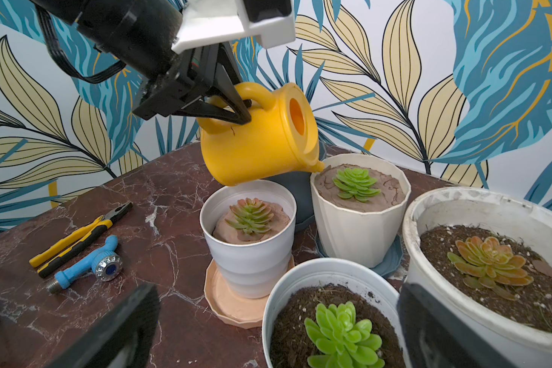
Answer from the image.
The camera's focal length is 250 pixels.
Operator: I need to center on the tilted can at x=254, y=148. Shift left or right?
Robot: Left.
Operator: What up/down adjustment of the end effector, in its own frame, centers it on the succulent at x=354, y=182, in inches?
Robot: 4.4 inches down.
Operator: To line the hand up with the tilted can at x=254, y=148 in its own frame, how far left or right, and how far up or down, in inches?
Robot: 1.1 inches to the left / 1.3 inches down.
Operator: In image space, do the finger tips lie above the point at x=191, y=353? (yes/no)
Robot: Yes.
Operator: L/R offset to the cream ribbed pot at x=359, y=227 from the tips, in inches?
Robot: 4.0 inches to the right.
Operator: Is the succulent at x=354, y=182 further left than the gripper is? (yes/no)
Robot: No.
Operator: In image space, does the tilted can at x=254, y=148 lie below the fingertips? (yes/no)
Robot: No.
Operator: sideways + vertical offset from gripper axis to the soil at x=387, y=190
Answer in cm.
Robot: 16.1 centimetres to the right / 12.8 centimetres down.
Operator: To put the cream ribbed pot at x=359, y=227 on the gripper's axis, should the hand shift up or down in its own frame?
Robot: Down.
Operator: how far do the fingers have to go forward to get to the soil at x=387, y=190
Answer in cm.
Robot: Approximately 25.2 centimetres.
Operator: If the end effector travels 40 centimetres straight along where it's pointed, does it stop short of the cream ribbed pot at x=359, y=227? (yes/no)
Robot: No.
